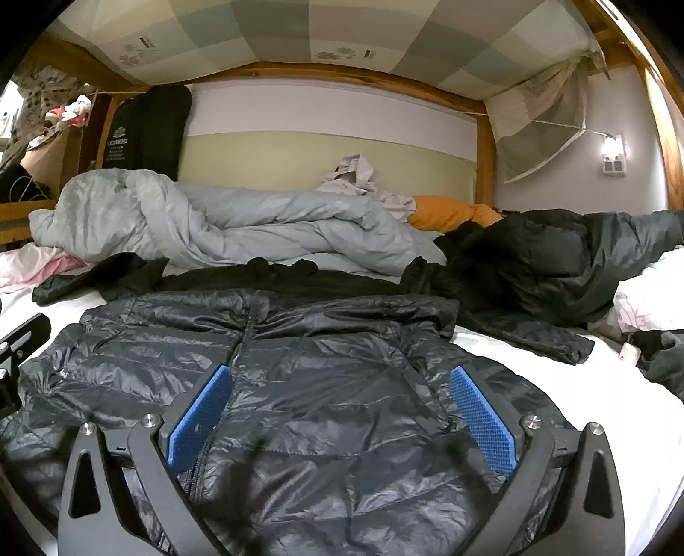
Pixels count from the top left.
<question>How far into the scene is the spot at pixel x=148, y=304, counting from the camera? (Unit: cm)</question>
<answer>roughly 29.0 cm</answer>
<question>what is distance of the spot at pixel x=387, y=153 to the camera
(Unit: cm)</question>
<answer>roughly 108.1 cm</answer>
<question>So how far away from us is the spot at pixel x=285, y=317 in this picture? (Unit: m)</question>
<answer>roughly 0.317 m</answer>
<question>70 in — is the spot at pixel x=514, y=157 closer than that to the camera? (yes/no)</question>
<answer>yes</answer>
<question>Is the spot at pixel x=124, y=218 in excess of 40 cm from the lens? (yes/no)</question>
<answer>yes</answer>
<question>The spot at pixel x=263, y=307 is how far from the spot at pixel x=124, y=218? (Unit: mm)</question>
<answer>roughly 706 mm</answer>
